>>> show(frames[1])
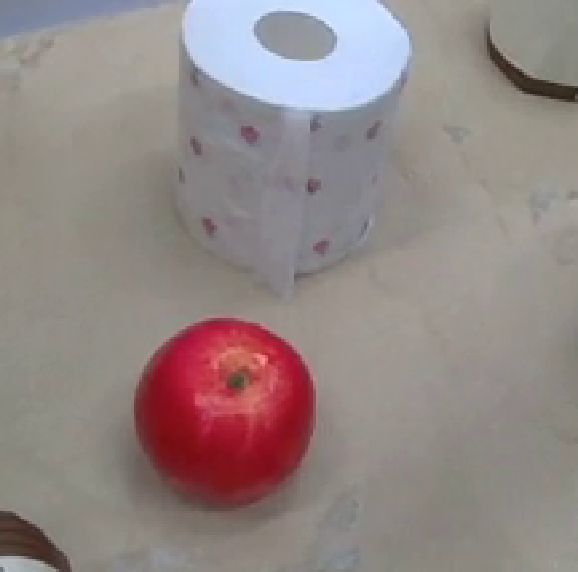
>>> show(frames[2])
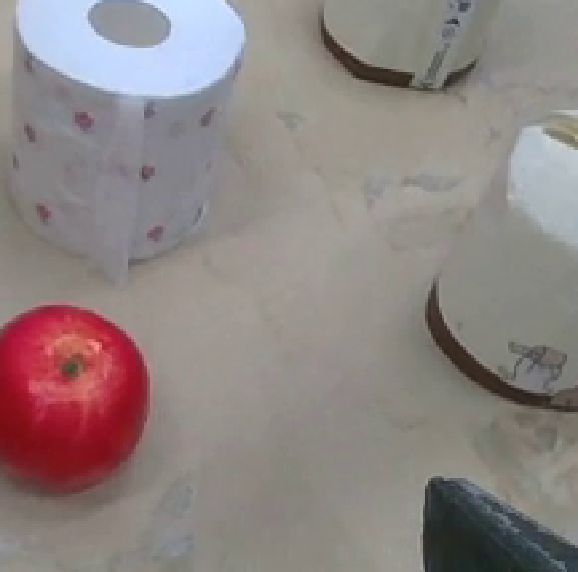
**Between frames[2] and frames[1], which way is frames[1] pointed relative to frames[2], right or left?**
left

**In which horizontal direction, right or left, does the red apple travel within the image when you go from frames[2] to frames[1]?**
right

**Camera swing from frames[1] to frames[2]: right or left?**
right

